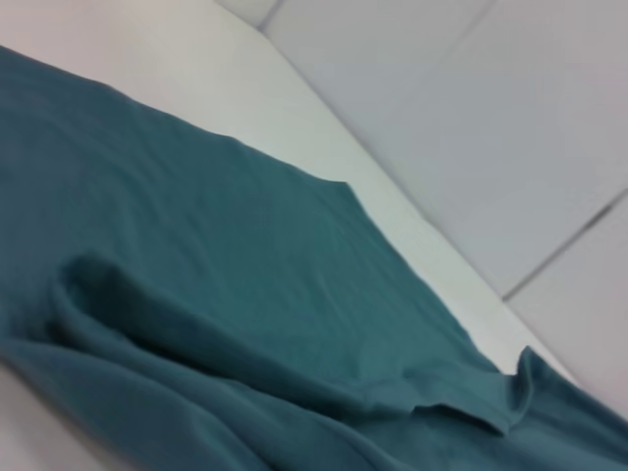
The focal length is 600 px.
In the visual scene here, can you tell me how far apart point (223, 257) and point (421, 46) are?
2.627 feet

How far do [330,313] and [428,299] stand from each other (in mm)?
211

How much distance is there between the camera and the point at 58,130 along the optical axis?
37.2 centimetres

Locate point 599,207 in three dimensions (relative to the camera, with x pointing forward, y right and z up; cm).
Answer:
(86.5, 41.8, 4.6)

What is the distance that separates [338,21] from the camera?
1175 mm

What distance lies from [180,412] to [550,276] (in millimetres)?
772

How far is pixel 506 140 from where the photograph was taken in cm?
95.4

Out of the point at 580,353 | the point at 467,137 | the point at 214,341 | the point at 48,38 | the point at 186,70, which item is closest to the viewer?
the point at 214,341

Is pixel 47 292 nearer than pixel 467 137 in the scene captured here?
Yes

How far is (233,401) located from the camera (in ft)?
0.906

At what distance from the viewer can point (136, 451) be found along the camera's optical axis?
23.4cm

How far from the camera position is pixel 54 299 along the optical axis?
260 millimetres

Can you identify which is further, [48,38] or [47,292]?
[48,38]

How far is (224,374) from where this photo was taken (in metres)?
0.303

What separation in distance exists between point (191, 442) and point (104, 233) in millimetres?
134

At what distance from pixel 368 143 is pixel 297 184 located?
0.508 m

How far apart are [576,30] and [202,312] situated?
0.828 m

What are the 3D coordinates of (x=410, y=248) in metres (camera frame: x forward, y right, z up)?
(0.781, 0.135, -0.012)

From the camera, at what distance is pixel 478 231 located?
96.7 centimetres

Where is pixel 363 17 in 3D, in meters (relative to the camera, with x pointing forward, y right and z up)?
(1.142, 0.107, 0.423)

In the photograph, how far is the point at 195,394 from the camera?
26.3cm

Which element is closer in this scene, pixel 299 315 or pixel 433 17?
pixel 299 315

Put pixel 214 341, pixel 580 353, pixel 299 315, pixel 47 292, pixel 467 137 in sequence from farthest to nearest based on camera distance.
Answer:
pixel 467 137 → pixel 580 353 → pixel 299 315 → pixel 214 341 → pixel 47 292
